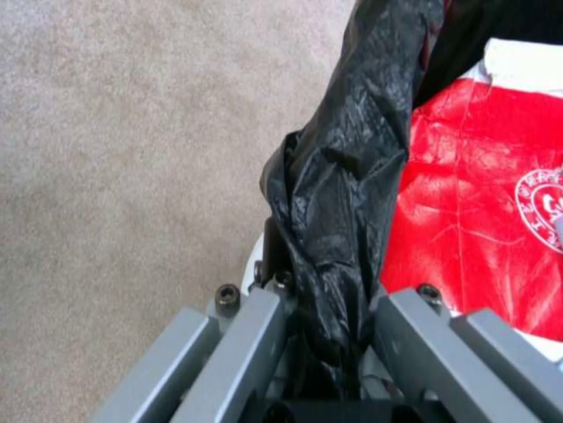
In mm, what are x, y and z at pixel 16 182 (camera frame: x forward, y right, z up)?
(393, -368, 29)

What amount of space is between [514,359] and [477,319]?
0.039 feet

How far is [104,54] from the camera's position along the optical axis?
502 mm

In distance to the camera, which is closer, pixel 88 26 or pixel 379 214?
pixel 379 214

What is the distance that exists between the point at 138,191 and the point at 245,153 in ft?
0.649

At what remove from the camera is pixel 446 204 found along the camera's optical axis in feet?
0.436

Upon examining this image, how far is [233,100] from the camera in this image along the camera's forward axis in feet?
1.920

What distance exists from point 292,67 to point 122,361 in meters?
0.563

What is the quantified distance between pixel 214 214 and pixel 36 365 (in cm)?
27.4

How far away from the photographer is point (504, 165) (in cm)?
13.2

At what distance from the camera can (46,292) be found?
37.2 centimetres

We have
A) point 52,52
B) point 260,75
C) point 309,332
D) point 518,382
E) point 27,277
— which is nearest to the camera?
point 518,382

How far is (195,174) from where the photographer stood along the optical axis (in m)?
0.503

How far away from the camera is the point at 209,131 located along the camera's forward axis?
540mm

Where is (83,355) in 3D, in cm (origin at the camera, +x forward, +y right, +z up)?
(37.0, -25.8, -14.2)

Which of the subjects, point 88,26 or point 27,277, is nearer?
point 27,277

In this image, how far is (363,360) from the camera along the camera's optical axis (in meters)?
0.092

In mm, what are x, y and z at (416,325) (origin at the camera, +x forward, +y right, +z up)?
(73, 35, -22)

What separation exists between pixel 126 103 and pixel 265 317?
0.515m

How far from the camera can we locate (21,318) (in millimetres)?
355

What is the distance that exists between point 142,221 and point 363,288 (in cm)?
43.0

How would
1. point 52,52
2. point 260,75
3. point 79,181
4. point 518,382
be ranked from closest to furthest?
point 518,382 < point 79,181 < point 52,52 < point 260,75
